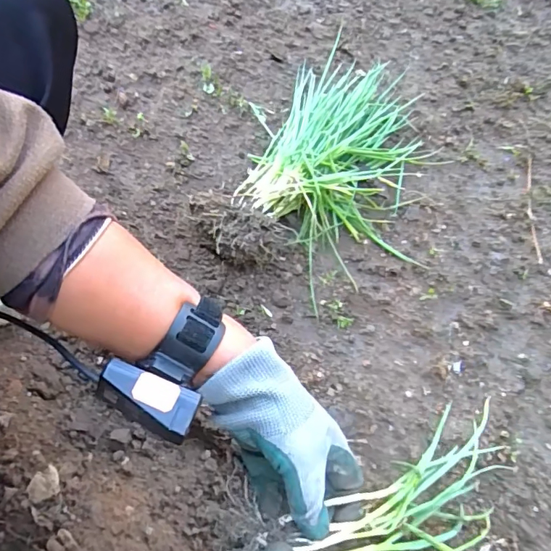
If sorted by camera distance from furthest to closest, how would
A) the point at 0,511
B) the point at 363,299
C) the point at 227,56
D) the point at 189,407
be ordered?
the point at 227,56, the point at 363,299, the point at 0,511, the point at 189,407

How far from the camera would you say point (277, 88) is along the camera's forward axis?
797 mm

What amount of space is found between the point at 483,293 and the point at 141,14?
0.759 metres

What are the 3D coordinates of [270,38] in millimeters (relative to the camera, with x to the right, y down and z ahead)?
(-10, -426, 853)

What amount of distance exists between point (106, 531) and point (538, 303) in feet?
1.997

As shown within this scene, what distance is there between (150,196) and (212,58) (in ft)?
0.953

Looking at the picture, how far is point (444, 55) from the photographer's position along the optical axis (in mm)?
848

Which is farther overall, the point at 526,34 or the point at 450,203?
the point at 526,34

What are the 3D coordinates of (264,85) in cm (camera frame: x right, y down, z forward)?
(-1.8, -32.2, 80.4)

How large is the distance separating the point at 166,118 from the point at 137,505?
557mm

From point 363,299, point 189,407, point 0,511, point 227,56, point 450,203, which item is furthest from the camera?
point 227,56

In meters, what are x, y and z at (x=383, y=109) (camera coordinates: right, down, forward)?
(0.169, -0.259, 0.744)

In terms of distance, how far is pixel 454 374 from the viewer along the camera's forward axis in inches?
23.95

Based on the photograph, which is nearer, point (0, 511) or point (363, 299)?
point (0, 511)

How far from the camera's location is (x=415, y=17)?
898 mm

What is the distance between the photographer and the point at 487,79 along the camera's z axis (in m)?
0.819

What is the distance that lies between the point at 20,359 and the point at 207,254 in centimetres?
27.2

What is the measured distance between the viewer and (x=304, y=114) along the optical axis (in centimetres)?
71.5

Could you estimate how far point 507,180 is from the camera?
2.460 feet

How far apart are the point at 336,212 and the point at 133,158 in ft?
1.069

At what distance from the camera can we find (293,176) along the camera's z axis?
0.638 m

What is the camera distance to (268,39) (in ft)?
2.790

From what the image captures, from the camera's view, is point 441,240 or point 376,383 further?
point 441,240
